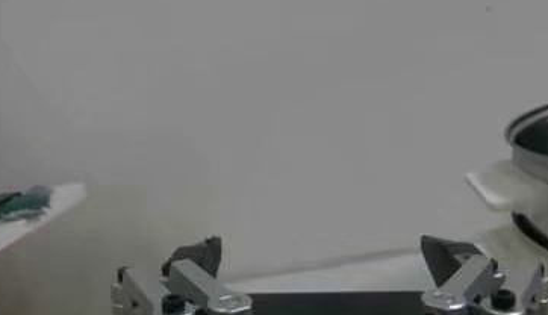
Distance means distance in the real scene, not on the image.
Point (282, 64) and point (448, 146): distance? Reply in plain English.
=> Around 26.3cm, point to point.
depth of point (132, 111)
Reply in plain English.
=> 75.4cm.
If I drew a straight line from point (401, 105) to point (302, 46), how long would it be? Reply in plain English.
=> I get 16.3cm.
How much distance separates the camera from point (401, 105)? Reply in plain English.
=> It's 69.5cm away.
Let me check the distance from point (421, 168) to point (305, 28). Reply in plain English.
=> About 26.0cm, straight-line.
